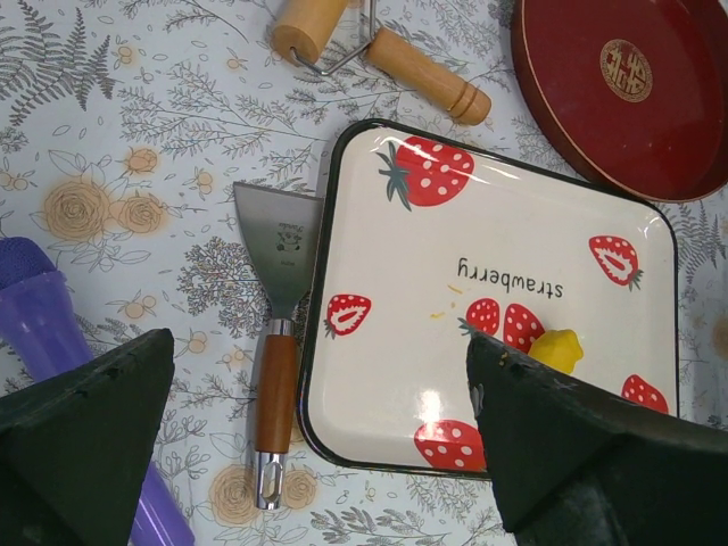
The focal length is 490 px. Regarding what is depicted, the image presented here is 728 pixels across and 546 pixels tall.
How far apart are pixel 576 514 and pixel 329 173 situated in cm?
31.3

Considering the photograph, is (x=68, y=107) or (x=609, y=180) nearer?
(x=68, y=107)

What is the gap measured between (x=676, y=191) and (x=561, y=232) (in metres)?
0.15

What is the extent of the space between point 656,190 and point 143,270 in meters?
0.48

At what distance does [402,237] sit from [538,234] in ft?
0.45

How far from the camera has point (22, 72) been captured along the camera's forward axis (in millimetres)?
310

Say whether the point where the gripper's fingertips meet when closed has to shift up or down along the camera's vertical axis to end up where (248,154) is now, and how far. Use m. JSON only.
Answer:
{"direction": "up", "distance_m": 0.110}

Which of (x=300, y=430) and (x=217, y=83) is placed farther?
(x=217, y=83)

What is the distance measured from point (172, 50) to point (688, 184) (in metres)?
0.51

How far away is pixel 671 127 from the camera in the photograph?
542mm

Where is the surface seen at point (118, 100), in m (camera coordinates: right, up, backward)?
(-0.174, 0.122, -0.332)

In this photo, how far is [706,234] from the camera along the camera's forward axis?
1.777ft

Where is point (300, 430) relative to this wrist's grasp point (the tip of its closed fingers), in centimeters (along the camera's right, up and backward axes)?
(-2.9, -8.7, -18.0)

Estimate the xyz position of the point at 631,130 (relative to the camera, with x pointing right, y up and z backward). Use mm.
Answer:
(270, 145, -519)

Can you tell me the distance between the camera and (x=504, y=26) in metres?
0.48

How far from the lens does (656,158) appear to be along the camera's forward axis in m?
0.53

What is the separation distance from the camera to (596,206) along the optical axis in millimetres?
482

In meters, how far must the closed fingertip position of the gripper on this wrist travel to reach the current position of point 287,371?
0.19

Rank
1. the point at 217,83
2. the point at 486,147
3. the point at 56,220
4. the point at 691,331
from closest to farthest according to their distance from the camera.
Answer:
1. the point at 56,220
2. the point at 217,83
3. the point at 486,147
4. the point at 691,331

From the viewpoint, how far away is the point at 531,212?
45.3 cm

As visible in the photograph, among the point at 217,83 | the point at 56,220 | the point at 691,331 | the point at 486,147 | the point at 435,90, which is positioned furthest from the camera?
the point at 691,331

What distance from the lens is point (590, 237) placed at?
47.4cm

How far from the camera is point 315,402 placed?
0.35 m

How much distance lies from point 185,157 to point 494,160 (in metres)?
0.26

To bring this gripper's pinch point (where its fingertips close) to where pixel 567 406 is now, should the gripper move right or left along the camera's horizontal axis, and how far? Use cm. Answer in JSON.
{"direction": "right", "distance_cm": 5.1}

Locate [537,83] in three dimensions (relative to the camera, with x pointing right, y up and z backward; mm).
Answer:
(153, 169, -451)
